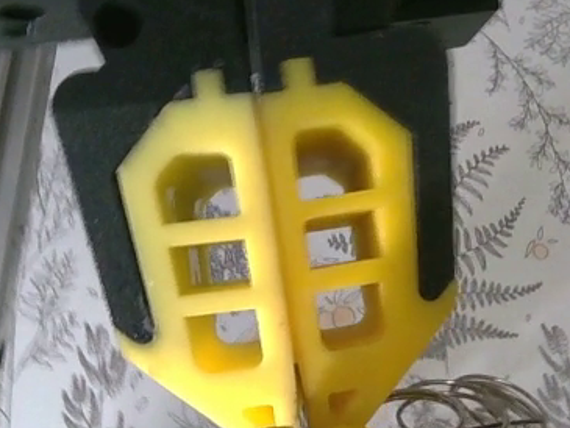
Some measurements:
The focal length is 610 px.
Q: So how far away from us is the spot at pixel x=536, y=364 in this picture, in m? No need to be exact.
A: 0.26 meters, roughly.
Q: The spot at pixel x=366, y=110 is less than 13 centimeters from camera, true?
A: Yes
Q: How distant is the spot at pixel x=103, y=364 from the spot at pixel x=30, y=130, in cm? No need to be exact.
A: That's roughly 13 centimeters.
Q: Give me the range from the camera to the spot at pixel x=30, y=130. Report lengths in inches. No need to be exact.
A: Close to 12 inches.
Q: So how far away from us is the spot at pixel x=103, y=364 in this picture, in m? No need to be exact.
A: It's 0.26 meters away.
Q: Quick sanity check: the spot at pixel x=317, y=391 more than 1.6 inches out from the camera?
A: Yes
